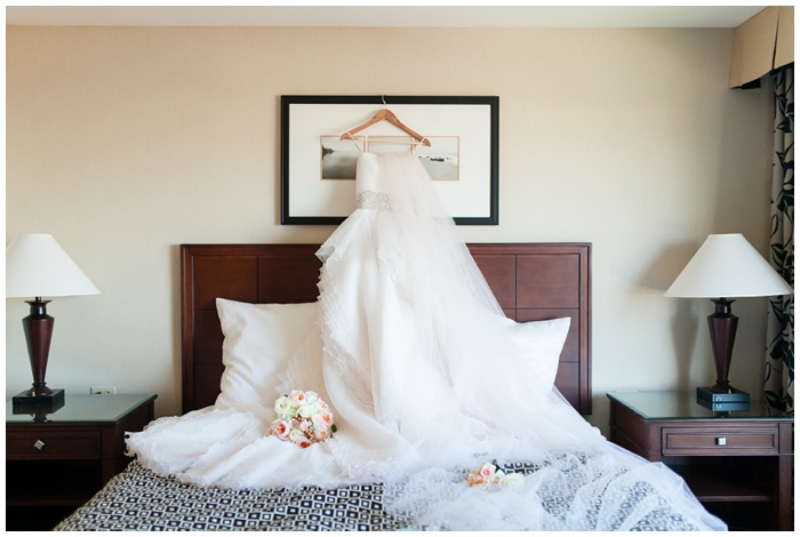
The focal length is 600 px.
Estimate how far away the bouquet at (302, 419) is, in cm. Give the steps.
Opposite edges: (268, 429), (336, 429)
Actual size: about 25.9 cm
Size in pixels = 336 - 268 = 68 px
Distance from the camera = focal length * actual size / size in pixels = 600 * 25.9 / 68 = 228.5 cm
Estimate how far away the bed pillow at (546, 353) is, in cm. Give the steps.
Opposite edges: (548, 319), (548, 390)
Actual size: about 33.1 cm
Size in pixels = 390 - 319 = 71 px
Distance from the camera = focal length * actual size / size in pixels = 600 * 33.1 / 71 = 279.7 cm
